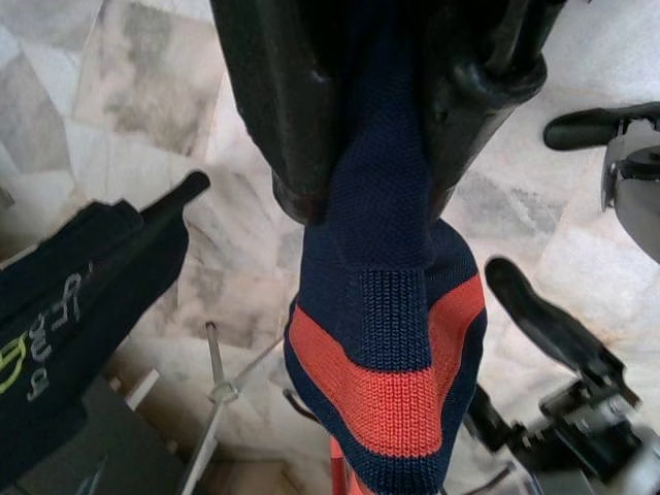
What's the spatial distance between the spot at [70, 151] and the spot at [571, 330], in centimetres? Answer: 112.8 cm.
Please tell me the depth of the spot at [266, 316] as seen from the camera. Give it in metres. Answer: 1.138 m.
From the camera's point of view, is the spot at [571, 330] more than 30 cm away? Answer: Nope.
